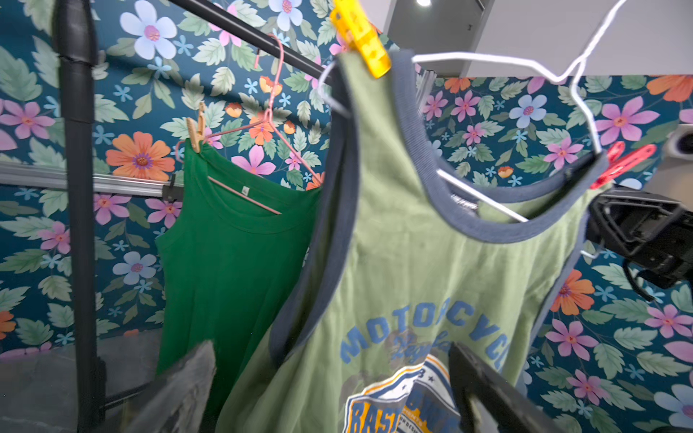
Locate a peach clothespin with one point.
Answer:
(194,132)

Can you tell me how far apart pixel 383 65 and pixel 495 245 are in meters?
0.178

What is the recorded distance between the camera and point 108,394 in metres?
0.507

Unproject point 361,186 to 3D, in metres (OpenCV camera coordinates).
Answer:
(0.019, -0.022, 0.182)

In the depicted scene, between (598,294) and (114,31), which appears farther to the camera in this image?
(598,294)

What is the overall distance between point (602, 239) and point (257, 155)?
0.696 m

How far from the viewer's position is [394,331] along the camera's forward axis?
24.3 centimetres

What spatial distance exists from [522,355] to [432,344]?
0.357 ft

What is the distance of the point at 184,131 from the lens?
563mm

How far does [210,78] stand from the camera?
0.551 meters

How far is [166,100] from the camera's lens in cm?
52.2

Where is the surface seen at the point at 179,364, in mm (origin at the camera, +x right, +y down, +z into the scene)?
(-50, 44, 78)

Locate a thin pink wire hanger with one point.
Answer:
(269,119)

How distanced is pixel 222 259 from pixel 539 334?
33.59 inches

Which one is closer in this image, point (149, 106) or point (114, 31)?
point (114, 31)

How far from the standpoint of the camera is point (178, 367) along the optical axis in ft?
0.251

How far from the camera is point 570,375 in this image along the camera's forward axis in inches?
24.90

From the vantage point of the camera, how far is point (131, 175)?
53.8cm

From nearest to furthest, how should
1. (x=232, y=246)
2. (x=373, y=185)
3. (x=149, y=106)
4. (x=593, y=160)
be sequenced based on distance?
1. (x=373, y=185)
2. (x=593, y=160)
3. (x=232, y=246)
4. (x=149, y=106)
